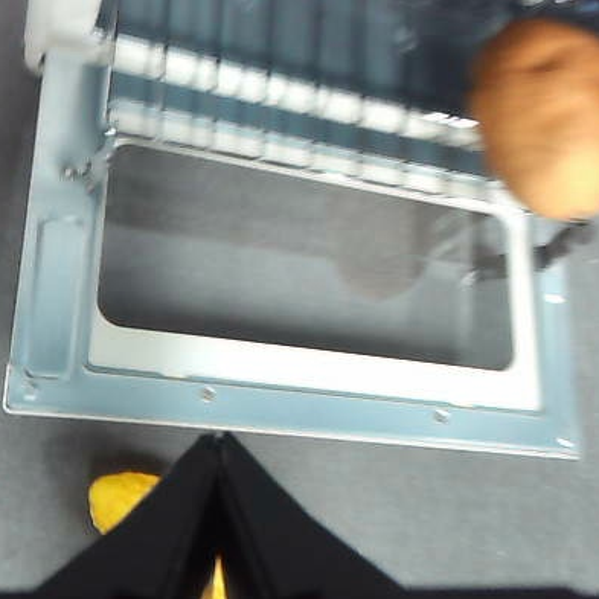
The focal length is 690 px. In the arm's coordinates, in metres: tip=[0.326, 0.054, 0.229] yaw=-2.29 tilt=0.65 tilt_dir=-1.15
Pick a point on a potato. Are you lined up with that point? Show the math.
Potato: at (554, 119)
Spot straight below the gripper: (79, 479)
Offset right in the image ≈ 0.170 m
Offset up in the image ≈ 0.141 m
Image right, in the arm's axes = (cos(yaw), sin(yaw)) = (cos(-2.29), sin(-2.29)) = (-0.659, -0.752)
Image up, in the arm's axes = (-sin(yaw), cos(yaw)) = (0.752, -0.659)
Move = offset right * image right + offset up * image up = 0.170 * (-0.659, -0.752) + 0.141 * (0.752, -0.659) = (-0.006, -0.221) m
Target = tip + move = (0.326, 0.054) + (-0.006, -0.221) = (0.320, -0.167) m
Length of the move = sqrt((-0.006)^2 + (-0.221)^2) = 0.221 m
Lined up (within 0.02 m)? 0.221 >= 0.02, so no
